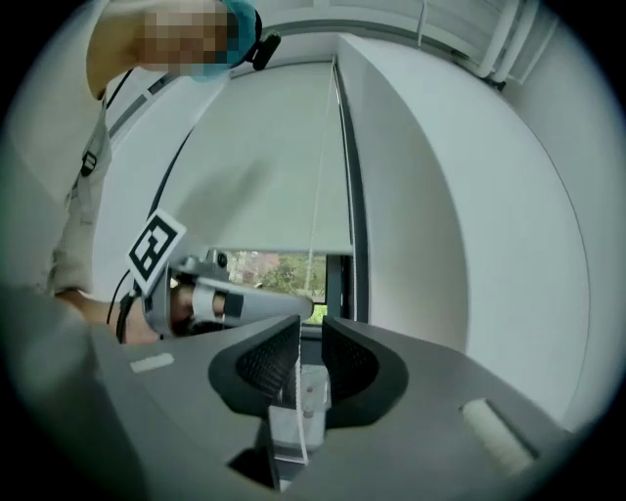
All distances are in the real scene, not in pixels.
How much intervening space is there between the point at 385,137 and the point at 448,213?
0.579 feet

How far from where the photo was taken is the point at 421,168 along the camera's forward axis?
0.11 m

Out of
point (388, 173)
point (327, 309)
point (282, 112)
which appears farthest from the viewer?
point (282, 112)

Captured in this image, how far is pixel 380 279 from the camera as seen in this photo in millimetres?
235

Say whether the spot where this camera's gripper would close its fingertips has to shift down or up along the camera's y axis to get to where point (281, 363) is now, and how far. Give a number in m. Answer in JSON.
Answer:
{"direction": "down", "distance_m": 0.024}

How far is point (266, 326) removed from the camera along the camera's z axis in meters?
0.09

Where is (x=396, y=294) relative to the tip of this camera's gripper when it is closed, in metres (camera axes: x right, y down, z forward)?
(0.114, 0.006, 0.068)

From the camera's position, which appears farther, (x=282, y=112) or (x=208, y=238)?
(x=282, y=112)

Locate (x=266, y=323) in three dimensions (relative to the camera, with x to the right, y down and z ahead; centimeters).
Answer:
(-3.3, 5.1, 9.2)

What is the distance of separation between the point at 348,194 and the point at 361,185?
1.60 inches

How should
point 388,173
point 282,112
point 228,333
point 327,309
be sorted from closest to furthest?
point 228,333, point 388,173, point 327,309, point 282,112

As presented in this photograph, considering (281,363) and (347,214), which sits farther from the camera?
(347,214)

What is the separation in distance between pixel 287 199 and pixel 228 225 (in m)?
0.16

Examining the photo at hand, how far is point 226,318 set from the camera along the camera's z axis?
0.329 ft

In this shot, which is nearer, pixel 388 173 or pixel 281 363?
pixel 281 363

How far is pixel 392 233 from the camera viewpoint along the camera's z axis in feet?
0.63

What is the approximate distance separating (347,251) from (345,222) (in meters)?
0.07

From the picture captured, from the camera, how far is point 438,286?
96mm

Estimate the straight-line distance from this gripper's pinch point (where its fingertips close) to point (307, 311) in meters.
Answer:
0.02

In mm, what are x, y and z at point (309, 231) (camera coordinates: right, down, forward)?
(-11, -39, 326)

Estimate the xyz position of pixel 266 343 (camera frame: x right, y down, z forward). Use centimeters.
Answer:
(-2.6, 5.1, 6.9)

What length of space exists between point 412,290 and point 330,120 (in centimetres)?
56.4

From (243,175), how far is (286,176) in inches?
5.27

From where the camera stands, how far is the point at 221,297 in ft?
0.35

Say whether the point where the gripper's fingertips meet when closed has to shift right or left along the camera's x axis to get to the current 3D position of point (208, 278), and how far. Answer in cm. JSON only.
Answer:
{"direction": "left", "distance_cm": 7.9}

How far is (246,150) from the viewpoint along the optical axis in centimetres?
40.5

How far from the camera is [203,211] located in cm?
36.0
